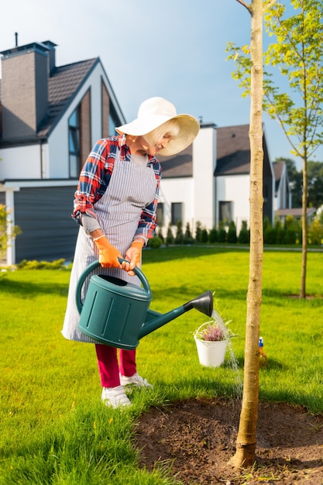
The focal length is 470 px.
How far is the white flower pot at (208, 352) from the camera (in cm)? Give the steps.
Opposite edges: (195, 343), (227, 343)
True size ≈ 26.9 cm
Apparent size = 227 − 195 = 32 px
Distance from the camera = focal length × true size ÷ apparent size = 470 × 26.9 ÷ 32 = 395.1 cm
